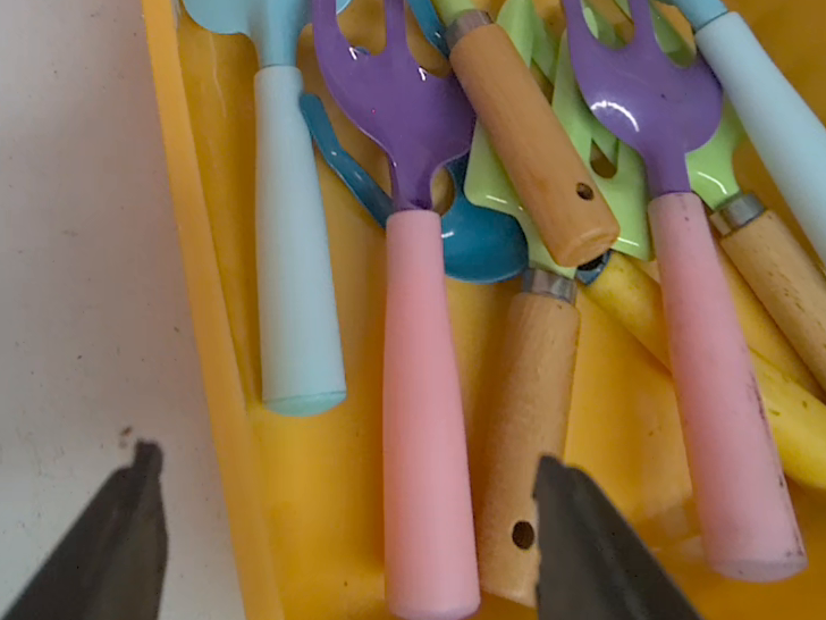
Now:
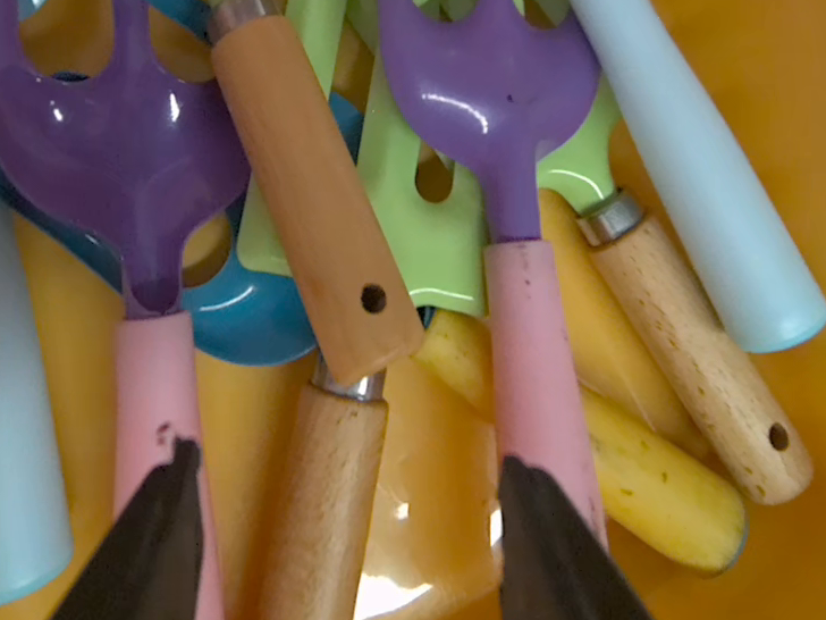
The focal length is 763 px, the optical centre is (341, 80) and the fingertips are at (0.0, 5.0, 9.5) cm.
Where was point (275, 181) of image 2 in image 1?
[499, 122]
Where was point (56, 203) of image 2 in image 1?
[353, 128]
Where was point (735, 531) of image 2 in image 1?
out of view
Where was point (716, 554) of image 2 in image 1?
out of view
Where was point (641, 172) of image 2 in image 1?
[760, 168]
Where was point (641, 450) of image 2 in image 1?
[782, 381]
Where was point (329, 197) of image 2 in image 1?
[543, 133]
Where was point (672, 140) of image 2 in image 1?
[783, 140]
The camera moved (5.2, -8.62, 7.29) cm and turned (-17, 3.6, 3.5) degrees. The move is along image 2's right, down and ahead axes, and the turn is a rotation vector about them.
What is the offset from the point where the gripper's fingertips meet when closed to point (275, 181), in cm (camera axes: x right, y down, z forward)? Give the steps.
In image 1: (499, 122)
Lens distortion: small
Corrected for the turn = (499, 122) rotated by (17, -3.6, -3.5) degrees = (448, -116)
Parallax in y = -116 - 181 = -297 px
Pixels from centre = -116 - 80 = -196 px
Depth = (focal length * move down - pixels from centre * move ahead) / parallax = (763 * (-8.62) - (-196) * 7.29) / (-297) = (-6577.06 - (-1428.84)) / (-297) = -5148.22 / (-297) = 17.3 cm
Right of the camera ~ -1.5 cm
Down from the camera ~ 2.1 cm
From the fingertips = (right, down, depth) - fingertips = (-1.5, 2.1, 17.3) - (0.0, 5.0, 9.5) = (-1.5, -2.9, 7.8) cm
Would the fingertips close on that exact spot? no
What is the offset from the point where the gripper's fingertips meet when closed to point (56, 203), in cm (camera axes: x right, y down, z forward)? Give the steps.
In image 1: (353, 128)
Lens distortion: small
Corrected for the turn = (353, 128) rotated by (17, -3.6, -3.5) degrees = (300, -101)
Parallax in y = -101 - 203 = -304 px
Pixels from centre = -101 - 80 = -181 px
Depth = (focal length * move down - pixels from centre * move ahead) / parallax = (763 * (-8.62) - (-181) * 7.29) / (-304) = (-6577.06 - (-1319.49)) / (-304) = -5257.57 / (-304) = 17.3 cm
Right of the camera ~ -6.5 cm
Down from the camera ~ 2.6 cm
From the fingertips = (right, down, depth) - fingertips = (-6.5, 2.6, 17.3) - (0.0, 5.0, 9.5) = (-6.5, -2.4, 7.8) cm
Would the fingertips close on that exact spot? no
